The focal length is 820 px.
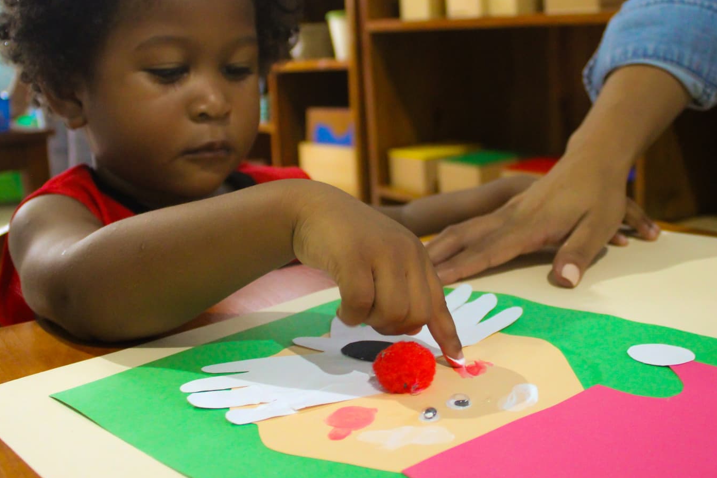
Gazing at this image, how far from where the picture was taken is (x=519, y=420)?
0.43 meters

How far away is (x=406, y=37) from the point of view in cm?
221

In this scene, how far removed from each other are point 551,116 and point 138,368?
182 centimetres

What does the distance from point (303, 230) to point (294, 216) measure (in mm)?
13

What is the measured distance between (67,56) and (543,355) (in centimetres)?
59

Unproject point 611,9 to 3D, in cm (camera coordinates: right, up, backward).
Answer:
(51, 46, -162)

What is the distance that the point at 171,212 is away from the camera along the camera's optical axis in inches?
22.6

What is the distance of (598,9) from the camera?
64.3 inches

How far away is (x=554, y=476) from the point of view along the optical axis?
14.5 inches

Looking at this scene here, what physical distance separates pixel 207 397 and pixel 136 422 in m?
0.04

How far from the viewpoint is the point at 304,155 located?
98.8 inches

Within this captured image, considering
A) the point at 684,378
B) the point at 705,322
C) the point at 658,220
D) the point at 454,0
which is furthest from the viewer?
the point at 454,0

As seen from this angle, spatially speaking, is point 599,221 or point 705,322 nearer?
point 705,322

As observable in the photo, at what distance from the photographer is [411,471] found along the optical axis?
381 millimetres

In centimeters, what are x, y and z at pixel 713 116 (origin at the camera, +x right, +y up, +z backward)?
(73, 25, -165)

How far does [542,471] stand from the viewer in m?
0.37

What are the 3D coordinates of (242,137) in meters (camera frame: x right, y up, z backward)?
(-0.12, 0.10, -0.83)

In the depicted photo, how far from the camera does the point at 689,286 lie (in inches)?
26.0

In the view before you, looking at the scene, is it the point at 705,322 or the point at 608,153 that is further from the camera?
the point at 608,153

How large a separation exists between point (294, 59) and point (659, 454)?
2.25 metres

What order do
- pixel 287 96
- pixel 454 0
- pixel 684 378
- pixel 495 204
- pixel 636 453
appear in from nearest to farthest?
pixel 636 453, pixel 684 378, pixel 495 204, pixel 454 0, pixel 287 96

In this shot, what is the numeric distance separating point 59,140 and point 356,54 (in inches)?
33.7

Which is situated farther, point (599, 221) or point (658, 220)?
point (658, 220)
